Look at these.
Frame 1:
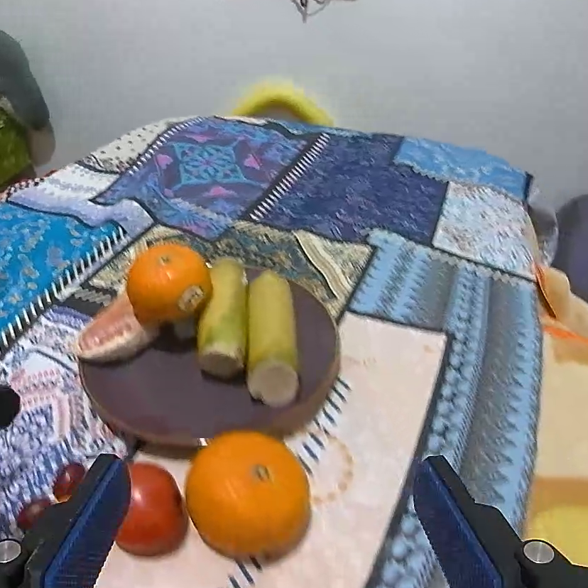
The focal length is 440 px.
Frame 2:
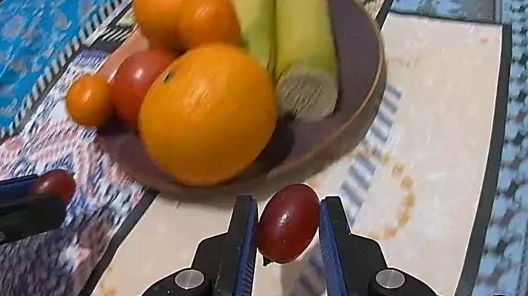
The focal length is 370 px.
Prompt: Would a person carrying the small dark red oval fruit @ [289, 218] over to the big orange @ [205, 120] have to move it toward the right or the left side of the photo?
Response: Left.

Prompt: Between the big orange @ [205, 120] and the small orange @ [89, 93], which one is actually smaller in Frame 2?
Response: The small orange.

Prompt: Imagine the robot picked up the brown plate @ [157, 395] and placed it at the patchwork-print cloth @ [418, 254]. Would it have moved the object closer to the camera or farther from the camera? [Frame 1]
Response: Farther.

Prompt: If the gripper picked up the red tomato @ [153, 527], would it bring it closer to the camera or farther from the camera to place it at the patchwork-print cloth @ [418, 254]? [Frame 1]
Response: Farther.

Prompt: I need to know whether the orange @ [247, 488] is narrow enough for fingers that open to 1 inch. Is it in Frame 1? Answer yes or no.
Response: No.

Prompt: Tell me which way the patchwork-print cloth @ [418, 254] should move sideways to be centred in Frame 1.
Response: Left.

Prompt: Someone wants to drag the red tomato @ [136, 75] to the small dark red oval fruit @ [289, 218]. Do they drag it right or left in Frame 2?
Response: Right.

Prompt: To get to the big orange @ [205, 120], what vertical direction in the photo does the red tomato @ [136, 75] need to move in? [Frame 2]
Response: Down.

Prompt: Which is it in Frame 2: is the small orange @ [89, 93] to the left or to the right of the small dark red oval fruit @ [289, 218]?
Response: Left.

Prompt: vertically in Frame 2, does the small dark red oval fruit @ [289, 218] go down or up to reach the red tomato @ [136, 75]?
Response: Up.

